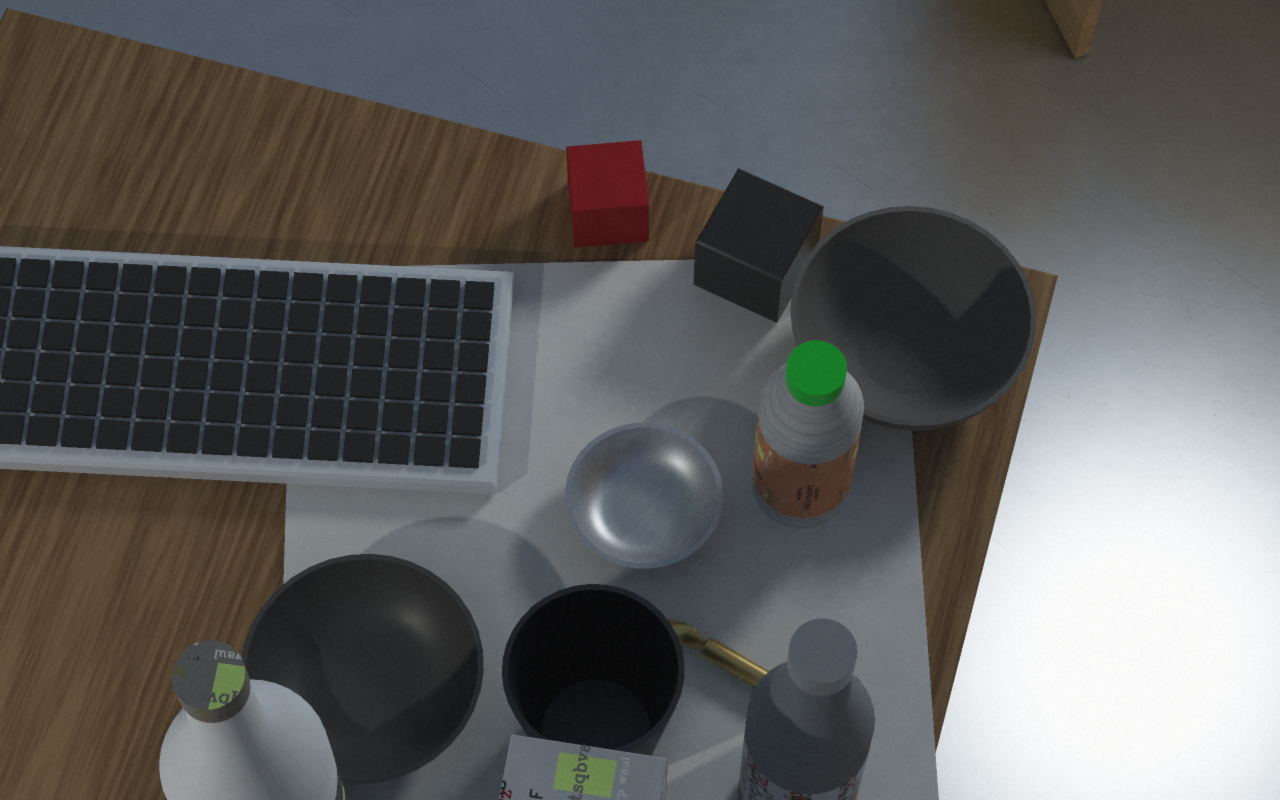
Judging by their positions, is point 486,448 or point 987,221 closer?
point 486,448

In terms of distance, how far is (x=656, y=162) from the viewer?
2.666 metres

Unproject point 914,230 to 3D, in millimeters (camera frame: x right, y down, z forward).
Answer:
(151, -93, 1517)

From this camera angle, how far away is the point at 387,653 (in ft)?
4.745

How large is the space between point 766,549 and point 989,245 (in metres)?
0.206

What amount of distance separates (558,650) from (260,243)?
1.038 feet

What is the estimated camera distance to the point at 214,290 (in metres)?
1.521

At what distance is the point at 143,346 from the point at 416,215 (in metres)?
0.172

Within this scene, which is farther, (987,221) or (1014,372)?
(987,221)

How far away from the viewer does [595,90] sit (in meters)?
2.700

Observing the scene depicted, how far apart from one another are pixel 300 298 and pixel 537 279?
13.2cm

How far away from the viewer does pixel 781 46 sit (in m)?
2.721

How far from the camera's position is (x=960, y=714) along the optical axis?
7.977 feet

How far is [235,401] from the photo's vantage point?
149.3 cm

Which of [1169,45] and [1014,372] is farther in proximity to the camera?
[1169,45]

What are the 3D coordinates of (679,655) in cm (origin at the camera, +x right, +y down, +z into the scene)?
(1.9, 12.4, 134.4)

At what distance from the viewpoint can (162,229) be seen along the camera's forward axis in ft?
5.117

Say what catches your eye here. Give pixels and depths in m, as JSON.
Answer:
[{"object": "cube", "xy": [608, 193], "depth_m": 1.522}, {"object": "bottle", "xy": [808, 721], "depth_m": 1.247}]
